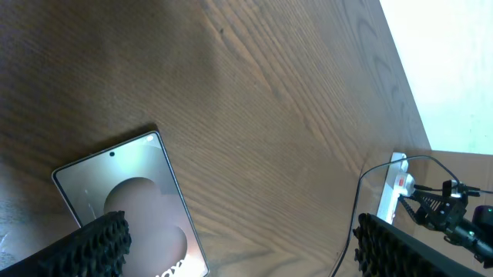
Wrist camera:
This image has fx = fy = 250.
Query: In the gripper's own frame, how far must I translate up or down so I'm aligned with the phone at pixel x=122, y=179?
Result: Down: 4.0 centimeters
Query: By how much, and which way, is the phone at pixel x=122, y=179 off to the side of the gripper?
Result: Left: 9.6 centimeters
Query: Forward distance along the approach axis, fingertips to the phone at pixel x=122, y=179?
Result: About 8.7 centimeters
